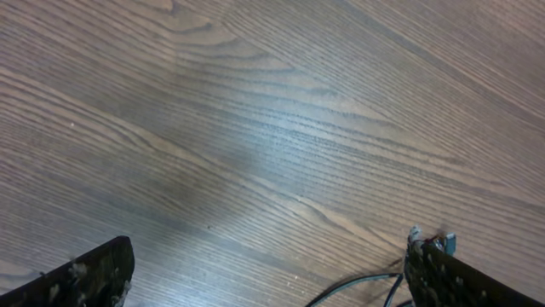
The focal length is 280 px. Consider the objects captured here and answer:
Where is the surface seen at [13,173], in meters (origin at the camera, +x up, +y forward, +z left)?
(-0.018, 0.246, 0.234)

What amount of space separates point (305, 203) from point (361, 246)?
88 millimetres

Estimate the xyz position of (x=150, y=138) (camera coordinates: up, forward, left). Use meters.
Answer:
(0.015, 0.267, 0.119)

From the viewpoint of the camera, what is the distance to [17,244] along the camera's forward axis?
0.251m

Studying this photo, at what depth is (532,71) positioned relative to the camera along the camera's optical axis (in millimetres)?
351

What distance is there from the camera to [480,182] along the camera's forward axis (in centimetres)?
34.8

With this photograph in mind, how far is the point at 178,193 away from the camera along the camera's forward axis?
276mm

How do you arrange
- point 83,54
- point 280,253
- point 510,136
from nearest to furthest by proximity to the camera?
point 83,54 → point 280,253 → point 510,136

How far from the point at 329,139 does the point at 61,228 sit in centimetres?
27.9

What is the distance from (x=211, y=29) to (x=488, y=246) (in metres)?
0.428

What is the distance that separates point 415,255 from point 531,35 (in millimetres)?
421

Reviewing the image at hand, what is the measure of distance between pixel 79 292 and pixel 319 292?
292mm

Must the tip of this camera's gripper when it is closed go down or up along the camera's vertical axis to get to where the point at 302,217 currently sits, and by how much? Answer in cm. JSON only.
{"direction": "down", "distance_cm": 3.6}

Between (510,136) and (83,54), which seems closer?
(83,54)

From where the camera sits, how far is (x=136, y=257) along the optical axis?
0.273 meters

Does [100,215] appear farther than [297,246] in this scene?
No

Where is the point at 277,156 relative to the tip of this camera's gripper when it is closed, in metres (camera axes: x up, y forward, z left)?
(0.031, 0.198, -0.005)

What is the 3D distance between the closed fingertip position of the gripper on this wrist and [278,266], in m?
0.226

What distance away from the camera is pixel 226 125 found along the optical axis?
11.03 inches

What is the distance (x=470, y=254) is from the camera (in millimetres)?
353

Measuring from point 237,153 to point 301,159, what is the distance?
7.0 centimetres

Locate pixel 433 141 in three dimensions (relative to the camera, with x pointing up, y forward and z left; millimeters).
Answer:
(15, 330, -191)

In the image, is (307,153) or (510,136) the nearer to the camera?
(307,153)

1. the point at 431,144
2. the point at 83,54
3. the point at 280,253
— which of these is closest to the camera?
the point at 83,54

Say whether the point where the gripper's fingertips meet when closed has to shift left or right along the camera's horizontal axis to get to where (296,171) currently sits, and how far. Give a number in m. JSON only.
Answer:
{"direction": "right", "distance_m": 0.026}

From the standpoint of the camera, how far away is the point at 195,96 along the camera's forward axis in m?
0.272

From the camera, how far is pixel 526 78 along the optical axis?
1.148 ft
